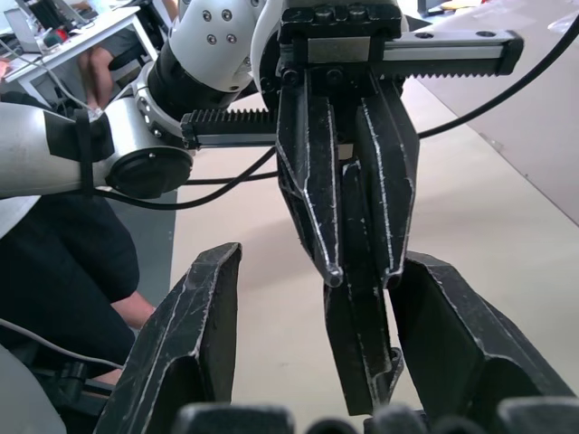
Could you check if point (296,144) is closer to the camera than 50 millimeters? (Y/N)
N.
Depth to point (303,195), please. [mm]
80 millimeters.
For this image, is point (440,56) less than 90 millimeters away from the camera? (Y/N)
N.
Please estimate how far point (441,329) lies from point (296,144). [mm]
55 millimeters.
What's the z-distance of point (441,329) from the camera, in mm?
70 millimeters.
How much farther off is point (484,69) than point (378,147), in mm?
29 millimeters.
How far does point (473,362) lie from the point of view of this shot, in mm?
61 millimeters.
